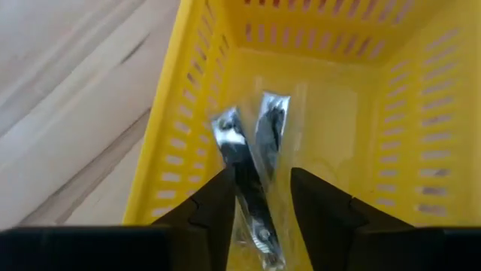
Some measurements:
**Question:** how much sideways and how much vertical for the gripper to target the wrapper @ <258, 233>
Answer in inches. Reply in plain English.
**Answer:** Move 0.1 inches to the left and 1.0 inches down to align with the wrapper @ <258, 233>.

